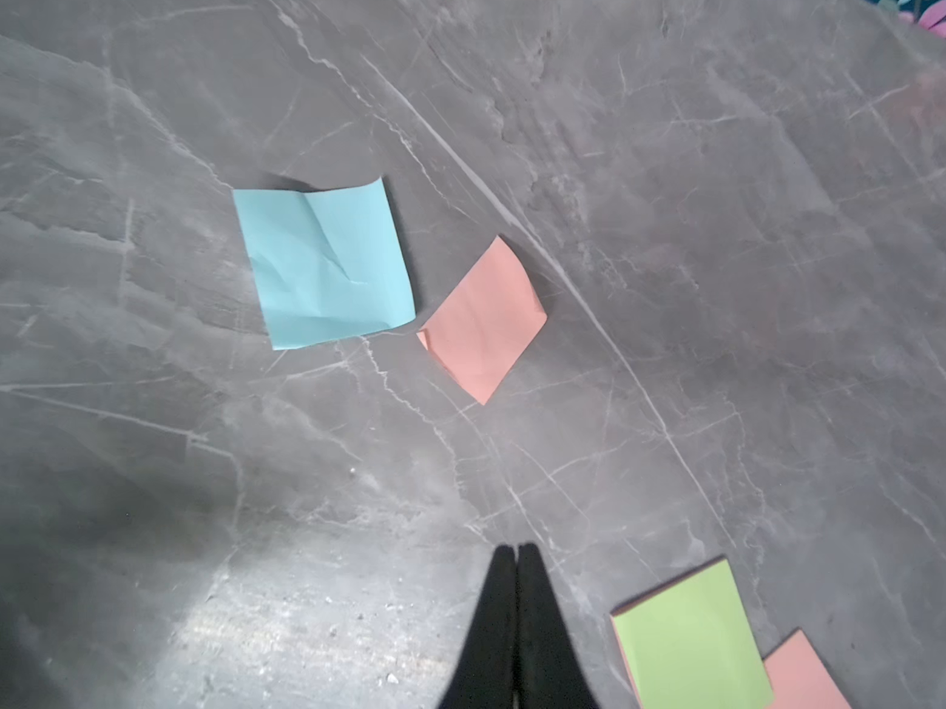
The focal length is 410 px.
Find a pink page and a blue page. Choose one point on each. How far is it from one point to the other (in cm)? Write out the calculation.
Pink page: pixel (798, 677), depth ~ 24.3 cm
Blue page: pixel (334, 288), depth ~ 21.8 cm
Offset across the image ~ 34.2 cm
Depth offset = 24.3 - 21.8 = 2.5 cm
Straight-line distance = sqrt(offset across the image**2 + depth offset**2) = sqrt(34.2**2 + 2.5**2) = 34.3 cm
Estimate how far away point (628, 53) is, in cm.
27.1
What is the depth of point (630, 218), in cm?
25.8
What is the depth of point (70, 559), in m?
0.19
